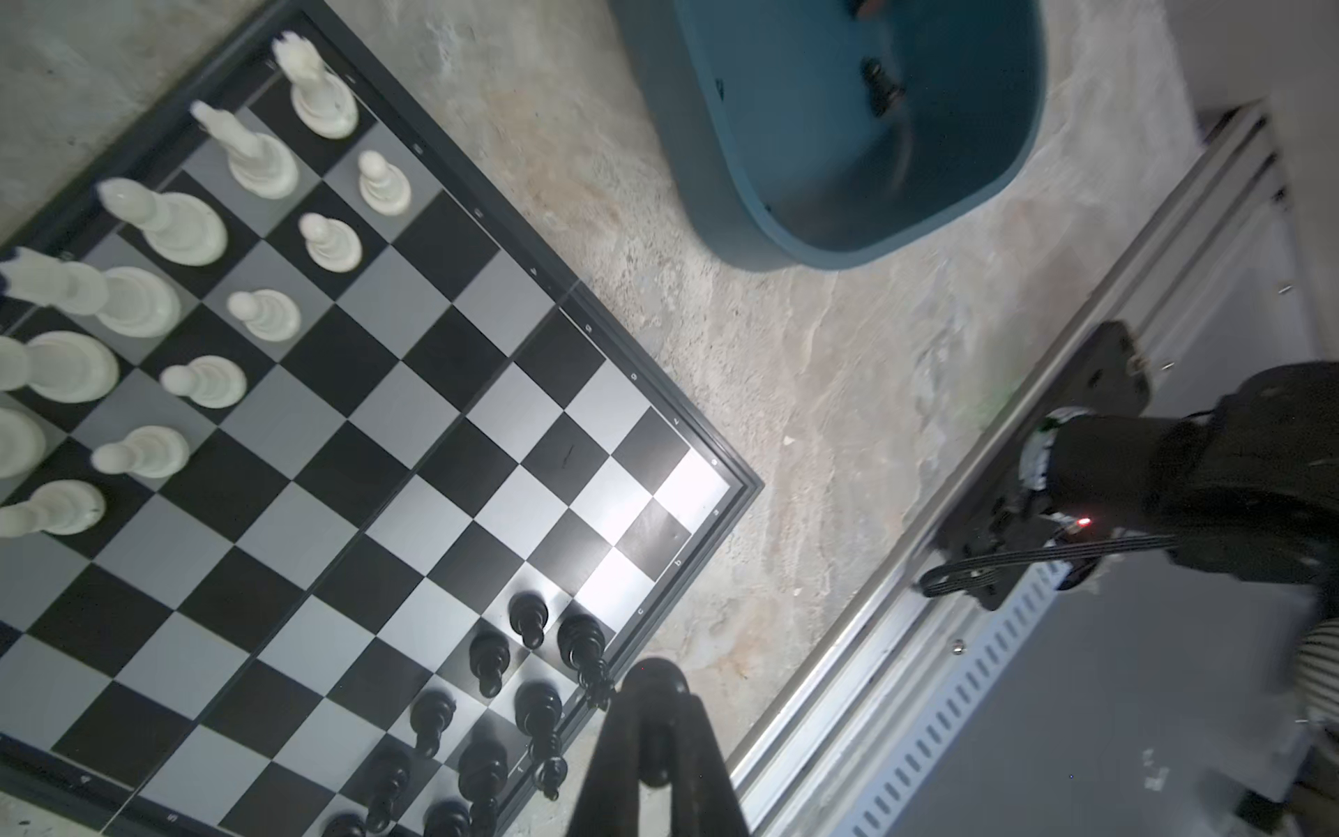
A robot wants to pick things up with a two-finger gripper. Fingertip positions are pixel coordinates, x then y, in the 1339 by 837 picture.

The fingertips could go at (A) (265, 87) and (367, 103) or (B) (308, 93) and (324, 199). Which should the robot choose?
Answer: A

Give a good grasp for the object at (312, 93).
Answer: [[266, 68], [366, 129]]

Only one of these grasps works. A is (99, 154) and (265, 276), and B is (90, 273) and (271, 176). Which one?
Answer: A

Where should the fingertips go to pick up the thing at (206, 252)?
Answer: [[133, 281], [228, 186]]

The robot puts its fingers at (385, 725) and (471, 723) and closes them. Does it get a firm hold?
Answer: Yes

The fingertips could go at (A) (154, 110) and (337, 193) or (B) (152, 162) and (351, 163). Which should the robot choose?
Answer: A

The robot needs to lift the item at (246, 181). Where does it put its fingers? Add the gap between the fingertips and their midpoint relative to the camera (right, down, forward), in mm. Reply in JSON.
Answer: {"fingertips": [[249, 90], [262, 222]], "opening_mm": 37, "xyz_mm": [-125, -87, 150]}

